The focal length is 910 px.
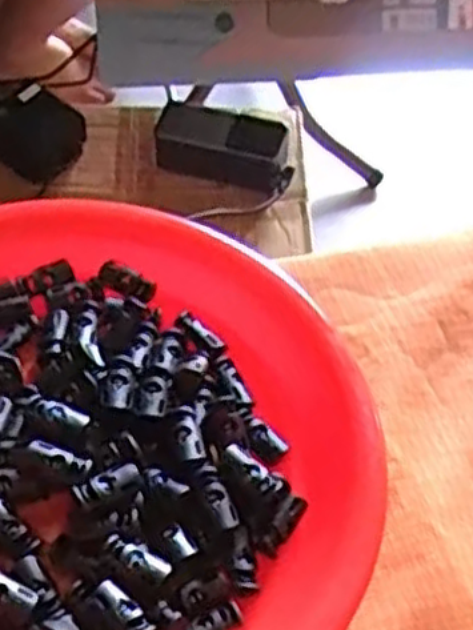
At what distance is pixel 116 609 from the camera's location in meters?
0.325

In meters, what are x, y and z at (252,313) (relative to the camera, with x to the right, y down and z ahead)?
(0.007, 0.000, 0.421)

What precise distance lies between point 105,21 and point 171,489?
1.479 feet

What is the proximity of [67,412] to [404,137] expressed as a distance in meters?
0.933

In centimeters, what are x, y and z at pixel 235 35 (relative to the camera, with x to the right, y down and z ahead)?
(-0.2, -22.0, 74.7)

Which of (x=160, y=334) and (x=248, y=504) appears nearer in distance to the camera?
(x=248, y=504)

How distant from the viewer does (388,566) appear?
381mm

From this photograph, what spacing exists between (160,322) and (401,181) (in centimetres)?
88.5

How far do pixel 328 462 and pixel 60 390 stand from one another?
0.118 meters

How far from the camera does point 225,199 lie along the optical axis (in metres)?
0.953

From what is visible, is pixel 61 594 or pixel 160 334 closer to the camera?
pixel 61 594

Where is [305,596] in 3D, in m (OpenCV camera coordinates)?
(0.026, 0.108, 0.343)

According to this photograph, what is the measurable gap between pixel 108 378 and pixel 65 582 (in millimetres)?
90

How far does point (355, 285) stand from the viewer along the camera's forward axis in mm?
482

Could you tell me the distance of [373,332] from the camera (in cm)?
46.0

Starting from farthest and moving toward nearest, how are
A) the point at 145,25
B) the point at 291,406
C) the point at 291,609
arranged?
the point at 145,25
the point at 291,406
the point at 291,609

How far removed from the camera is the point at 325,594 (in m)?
0.340

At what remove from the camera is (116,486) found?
1.170 ft

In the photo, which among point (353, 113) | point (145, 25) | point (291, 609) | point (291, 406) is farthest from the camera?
point (353, 113)

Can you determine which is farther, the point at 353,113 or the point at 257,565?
the point at 353,113

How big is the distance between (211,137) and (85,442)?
0.623 meters

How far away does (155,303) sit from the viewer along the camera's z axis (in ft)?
1.428

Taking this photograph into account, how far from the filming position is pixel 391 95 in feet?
3.901
